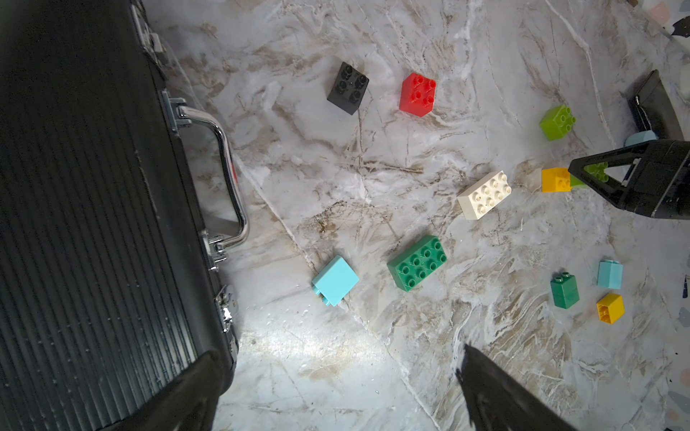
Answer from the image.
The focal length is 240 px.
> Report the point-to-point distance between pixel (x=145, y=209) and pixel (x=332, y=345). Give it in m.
0.208 metres
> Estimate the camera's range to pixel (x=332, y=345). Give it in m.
0.265 metres
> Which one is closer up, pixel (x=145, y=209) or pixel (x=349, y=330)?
pixel (x=145, y=209)
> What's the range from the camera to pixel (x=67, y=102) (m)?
0.145 metres
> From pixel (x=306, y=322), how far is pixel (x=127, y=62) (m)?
0.241 metres
